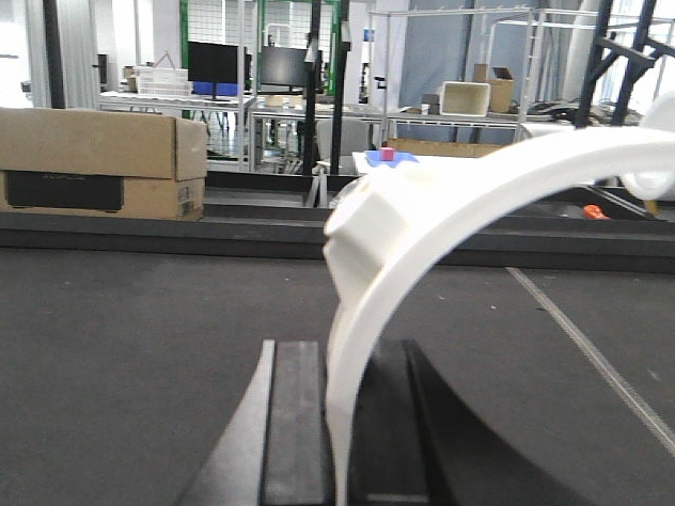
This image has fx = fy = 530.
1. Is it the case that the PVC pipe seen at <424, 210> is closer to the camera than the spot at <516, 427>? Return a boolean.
True
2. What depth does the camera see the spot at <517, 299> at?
101.9 centimetres.
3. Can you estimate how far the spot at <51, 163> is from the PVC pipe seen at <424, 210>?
121.9 centimetres.
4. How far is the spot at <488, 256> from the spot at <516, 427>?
54.0 centimetres.
